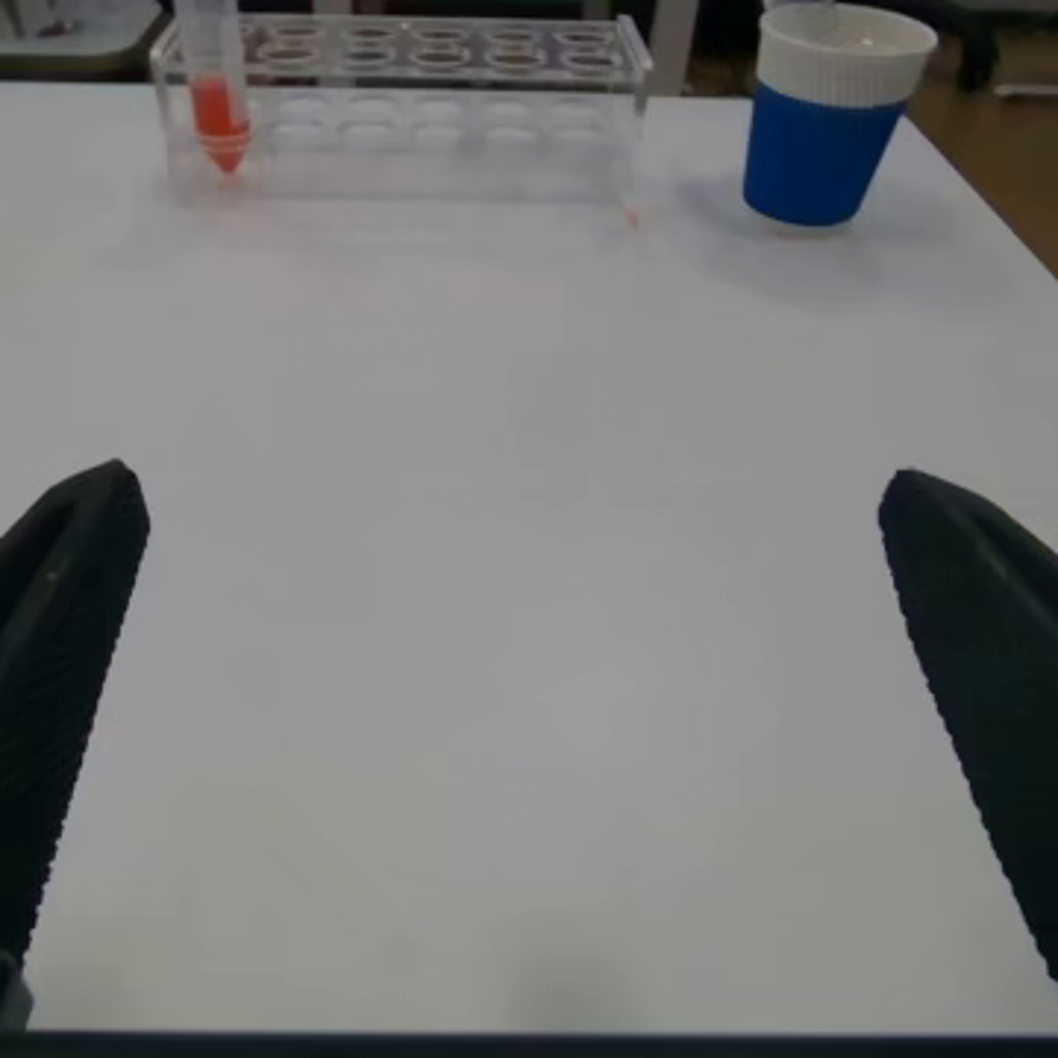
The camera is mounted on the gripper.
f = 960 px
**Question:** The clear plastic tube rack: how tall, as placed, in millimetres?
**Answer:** 71

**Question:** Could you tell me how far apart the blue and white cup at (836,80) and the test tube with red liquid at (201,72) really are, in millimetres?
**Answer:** 301

